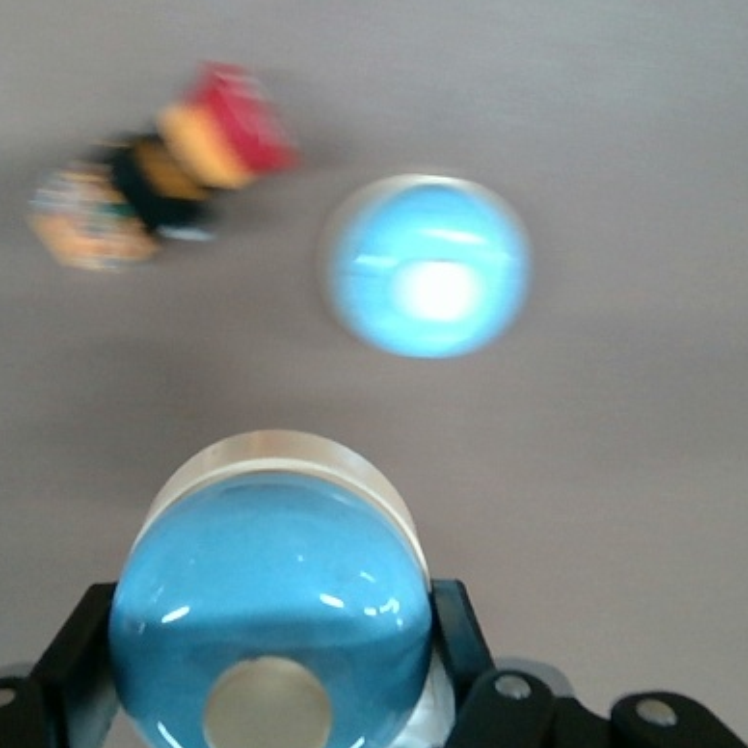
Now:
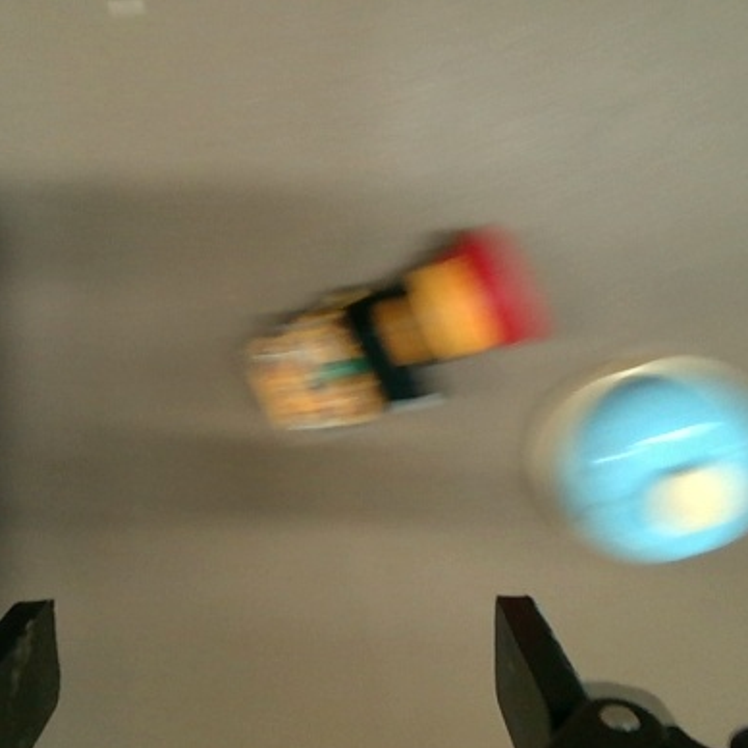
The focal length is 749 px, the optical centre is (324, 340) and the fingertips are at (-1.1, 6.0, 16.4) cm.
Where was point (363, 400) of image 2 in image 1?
[137, 238]
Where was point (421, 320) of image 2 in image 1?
[175, 152]
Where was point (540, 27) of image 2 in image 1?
out of view
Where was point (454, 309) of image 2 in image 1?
[206, 137]
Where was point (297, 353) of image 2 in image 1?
[68, 196]
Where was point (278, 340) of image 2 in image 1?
[47, 185]
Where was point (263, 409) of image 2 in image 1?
[51, 254]
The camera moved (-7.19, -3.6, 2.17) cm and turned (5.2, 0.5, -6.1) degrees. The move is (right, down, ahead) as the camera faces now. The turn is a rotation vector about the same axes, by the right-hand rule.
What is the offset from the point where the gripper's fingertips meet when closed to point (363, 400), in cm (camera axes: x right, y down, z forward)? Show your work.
Same point in image 1: (137, 238)
Lens distortion: small
With the camera's turn undone = (137, 238) rotated by (-5.2, -0.5, 6.1) degrees = (140, 287)
Parallax in x = 140 - 363 = -223 px
Pixels from centre = 140 - 324 = -184 px
Depth = (focal length · move right - pixels from centre · move ahead) / parallax = (749 · (-7.19) - (-184) · 2.17) / (-223) = (-5385.31 - (-399.28)) / (-223) = -4986.03 / (-223) = 22.4 cm
Right of the camera = (x - centre x) · depth / focal length = (363 - 324) · 22.4 / 749 = 1.2 cm
Down from the camera = (y - centre y) · depth / focal length = (400 - 340) · 22.4 / 749 = 1.8 cm
Offset = (right, down, depth) - fingertips = (1.2, 1.8, 22.4) - (-1.1, 6.0, 16.4) = (2.3, -4.2, 6.0) cm
If I closed now, would that point be between the fingertips? no
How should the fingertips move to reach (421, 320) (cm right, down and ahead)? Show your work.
Same point in image 1: (175, 152)
Lens distortion: small
With the camera's turn undone = (175, 152) rotated by (-5.2, -0.5, 6.1) degrees = (188, 208)
Parallax in x = 188 - 421 = -233 px
Pixels from centre = 188 - 324 = -136 px
Depth = (focal length · move right - pixels from centre · move ahead) / parallax = (749 · (-7.19) - (-136) · 2.17) / (-233) = (-5385.31 - (-295.12)) / (-233) = -5090.19 / (-233) = 21.8 cm
Right of the camera = (x - centre x) · depth / focal length = (421 - 324) · 21.8 / 749 = 2.8 cm
Down from the camera = (y - centre y) · depth / focal length = (320 - 340) · 21.8 / 749 = -0.6 cm
Offset = (right, down, depth) - fingertips = (2.8, -0.6, 21.8) - (-1.1, 6.0, 16.4) = (3.9, -6.6, 5.4) cm
If I closed now, would that point be between the fingertips? no
